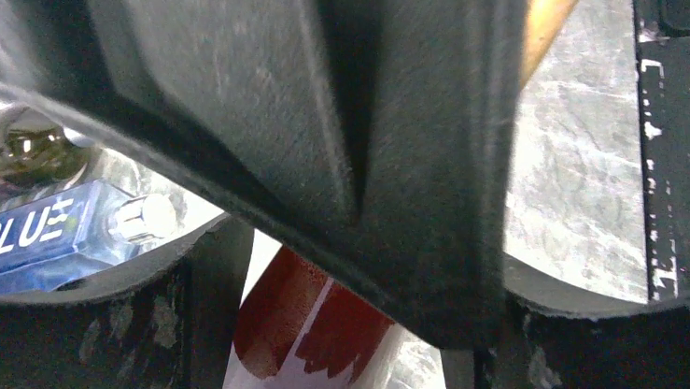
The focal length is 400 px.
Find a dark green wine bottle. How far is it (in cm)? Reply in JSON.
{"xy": [21, 155], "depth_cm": 33.1}
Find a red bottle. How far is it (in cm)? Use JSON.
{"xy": [316, 341], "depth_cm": 10.1}
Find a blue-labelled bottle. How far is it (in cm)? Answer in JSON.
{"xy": [51, 241], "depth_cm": 27.3}
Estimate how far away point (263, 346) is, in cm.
10.4
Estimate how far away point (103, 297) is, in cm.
6.4
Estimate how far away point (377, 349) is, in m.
0.101
